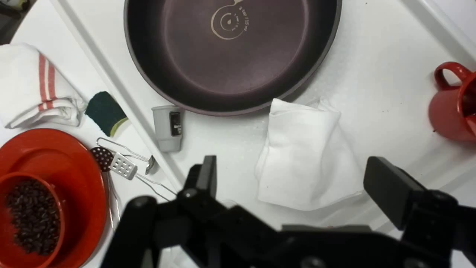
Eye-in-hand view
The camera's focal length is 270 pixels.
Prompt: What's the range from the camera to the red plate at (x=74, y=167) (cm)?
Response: 49.2 centimetres.

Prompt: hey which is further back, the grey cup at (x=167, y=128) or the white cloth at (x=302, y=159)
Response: The grey cup.

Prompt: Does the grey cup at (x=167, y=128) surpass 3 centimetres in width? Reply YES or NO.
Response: YES.

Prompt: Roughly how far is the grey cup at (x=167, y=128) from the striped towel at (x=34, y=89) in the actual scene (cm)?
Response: 26.2 centimetres.

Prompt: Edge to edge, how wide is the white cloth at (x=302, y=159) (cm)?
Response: 12.9 centimetres.

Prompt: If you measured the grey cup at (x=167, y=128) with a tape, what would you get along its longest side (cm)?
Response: 7.4 centimetres.

